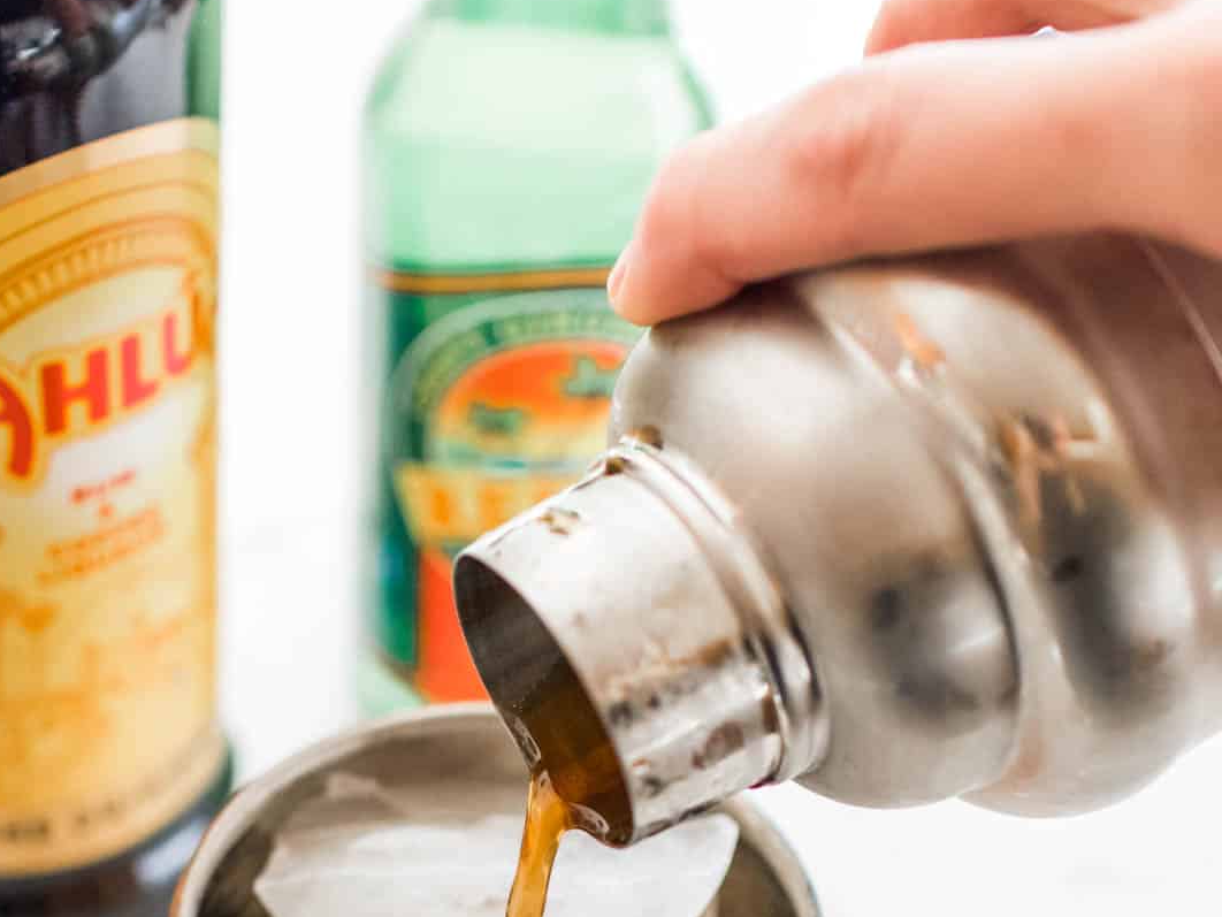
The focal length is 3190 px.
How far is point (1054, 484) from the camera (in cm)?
37.3
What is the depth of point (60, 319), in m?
0.496
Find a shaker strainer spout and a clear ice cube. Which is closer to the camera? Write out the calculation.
Shaker strainer spout: pixel (639, 647), depth ≈ 38.2 cm
Clear ice cube: pixel (457, 886), depth ≈ 48.2 cm
Depths: 38.2 < 48.2
Closer to the camera: shaker strainer spout
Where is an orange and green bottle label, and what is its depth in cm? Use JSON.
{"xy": [475, 435], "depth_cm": 59.1}
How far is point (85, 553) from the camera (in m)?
0.521
